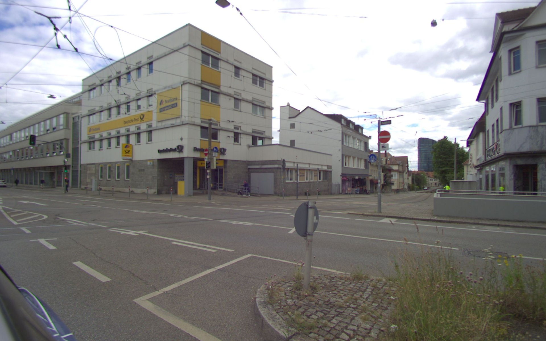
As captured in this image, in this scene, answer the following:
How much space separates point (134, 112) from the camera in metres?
30.8

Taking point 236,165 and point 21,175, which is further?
point 21,175

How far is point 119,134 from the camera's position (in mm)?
33611

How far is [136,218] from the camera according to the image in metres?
11.1

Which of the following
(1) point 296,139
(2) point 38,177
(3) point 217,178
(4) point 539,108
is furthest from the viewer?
(2) point 38,177

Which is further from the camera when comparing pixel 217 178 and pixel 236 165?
pixel 217 178

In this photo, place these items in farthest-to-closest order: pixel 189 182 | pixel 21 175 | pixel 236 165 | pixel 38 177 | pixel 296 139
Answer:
1. pixel 21 175
2. pixel 38 177
3. pixel 296 139
4. pixel 236 165
5. pixel 189 182

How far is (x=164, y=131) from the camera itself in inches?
1071

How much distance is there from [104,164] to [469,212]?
123ft

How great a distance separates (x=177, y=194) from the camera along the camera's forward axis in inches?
1017

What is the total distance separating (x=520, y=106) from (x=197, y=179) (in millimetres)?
27289

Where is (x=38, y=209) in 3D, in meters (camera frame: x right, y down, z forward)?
(-12.19, 2.08, 15.04)

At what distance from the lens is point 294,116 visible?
54156 mm

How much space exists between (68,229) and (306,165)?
28.7 m

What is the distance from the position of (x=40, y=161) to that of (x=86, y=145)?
20.4 metres

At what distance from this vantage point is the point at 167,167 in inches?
1130

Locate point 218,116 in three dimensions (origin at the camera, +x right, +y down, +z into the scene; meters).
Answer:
(-4.91, -5.04, 27.73)

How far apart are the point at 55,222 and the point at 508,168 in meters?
23.4

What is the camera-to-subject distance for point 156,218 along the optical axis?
11.3m

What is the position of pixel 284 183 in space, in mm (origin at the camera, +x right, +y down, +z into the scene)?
(1676, 1444, 29966)

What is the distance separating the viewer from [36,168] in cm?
5564

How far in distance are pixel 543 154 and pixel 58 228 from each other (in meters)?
21.8

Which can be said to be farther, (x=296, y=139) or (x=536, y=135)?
(x=296, y=139)
